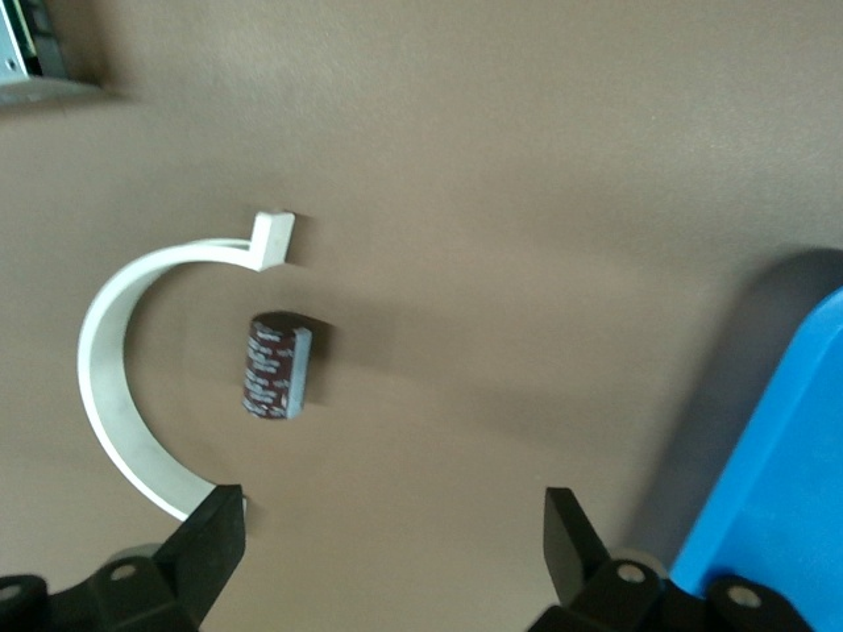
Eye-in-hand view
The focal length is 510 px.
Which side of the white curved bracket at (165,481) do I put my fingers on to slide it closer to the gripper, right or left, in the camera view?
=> Left
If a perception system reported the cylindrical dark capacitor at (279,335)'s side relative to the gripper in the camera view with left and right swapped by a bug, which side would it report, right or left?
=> Right
